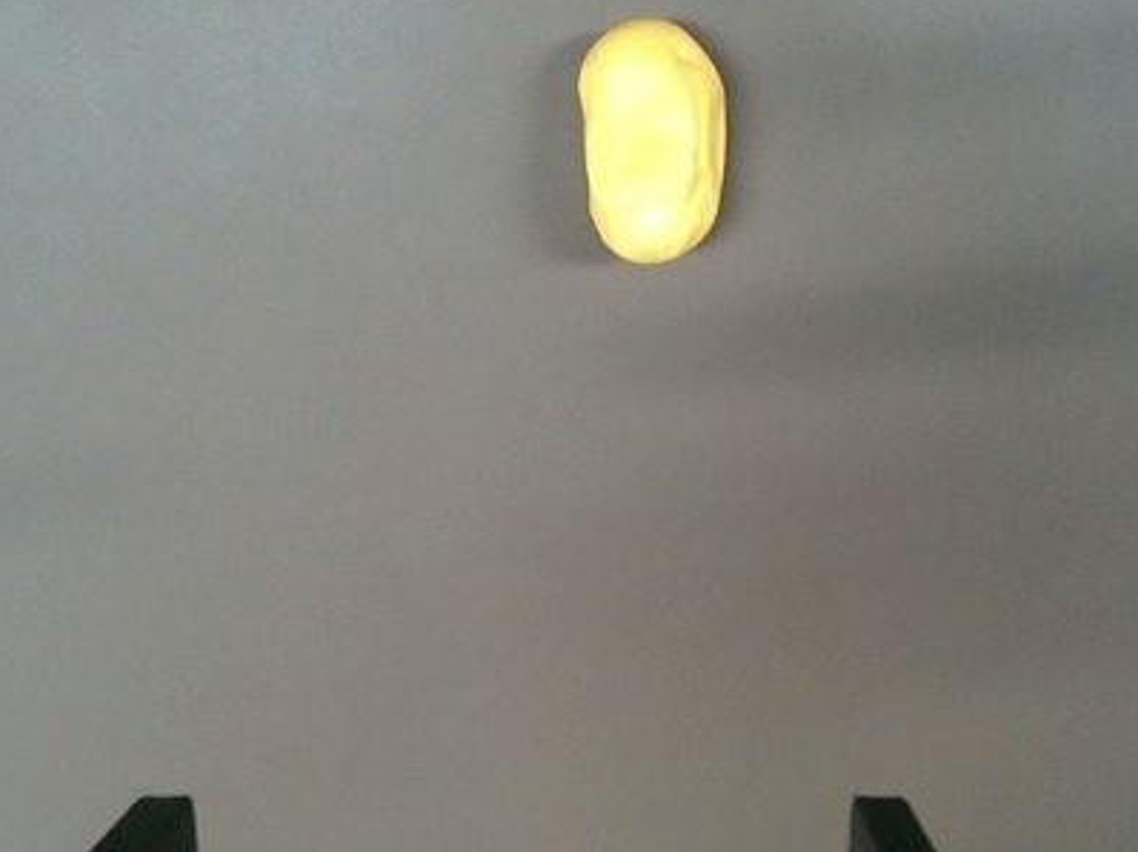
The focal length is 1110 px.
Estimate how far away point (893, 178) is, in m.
0.47
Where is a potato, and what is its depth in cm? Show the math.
Location: (659, 141)
Edge pixels: (646, 21), (666, 260)
Span in pixels = √((666 − 646)² + (260 − 21)²) = 240 px
Real span ≈ 8.9 cm
Distance = focal length × real span ÷ span in pixels = 1110 × 8.9 ÷ 240 = 41.2 cm
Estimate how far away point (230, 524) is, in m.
0.53
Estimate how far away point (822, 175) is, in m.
0.47
